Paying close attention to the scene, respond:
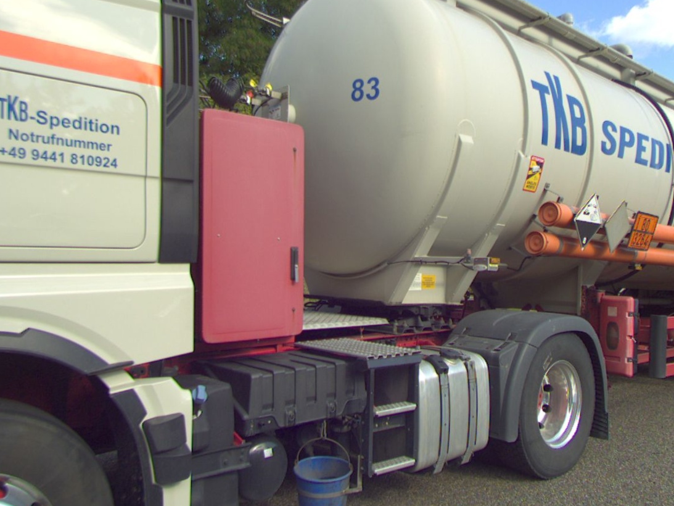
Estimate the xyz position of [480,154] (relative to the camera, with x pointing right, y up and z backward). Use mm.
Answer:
(944, 618, -4010)

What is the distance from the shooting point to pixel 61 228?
85.1 inches

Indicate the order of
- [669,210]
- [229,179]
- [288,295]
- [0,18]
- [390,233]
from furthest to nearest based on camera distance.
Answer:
1. [669,210]
2. [390,233]
3. [288,295]
4. [229,179]
5. [0,18]

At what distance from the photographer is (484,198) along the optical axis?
4.21 meters

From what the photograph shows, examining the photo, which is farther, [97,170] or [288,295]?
[288,295]

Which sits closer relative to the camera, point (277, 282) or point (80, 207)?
point (80, 207)

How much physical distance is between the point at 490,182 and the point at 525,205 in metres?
0.54

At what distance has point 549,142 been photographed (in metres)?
4.44

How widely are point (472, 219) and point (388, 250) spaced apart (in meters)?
0.65

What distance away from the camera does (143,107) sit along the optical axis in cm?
234

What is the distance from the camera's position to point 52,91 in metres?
2.13

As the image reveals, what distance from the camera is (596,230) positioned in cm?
449

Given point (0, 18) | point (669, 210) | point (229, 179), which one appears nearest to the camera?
point (0, 18)

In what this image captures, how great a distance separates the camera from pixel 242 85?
10.2ft

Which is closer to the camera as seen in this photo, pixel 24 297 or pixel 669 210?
pixel 24 297

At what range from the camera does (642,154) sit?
5.41 meters

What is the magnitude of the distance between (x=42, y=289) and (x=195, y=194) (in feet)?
3.52

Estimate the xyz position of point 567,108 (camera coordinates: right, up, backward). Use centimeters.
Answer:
(173, 104, -459)

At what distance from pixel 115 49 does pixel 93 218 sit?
614 mm

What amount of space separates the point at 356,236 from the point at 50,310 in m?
2.30

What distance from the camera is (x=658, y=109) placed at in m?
5.89

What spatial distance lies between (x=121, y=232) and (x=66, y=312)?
1.13ft

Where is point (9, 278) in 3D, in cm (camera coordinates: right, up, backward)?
(-109, -8, -205)
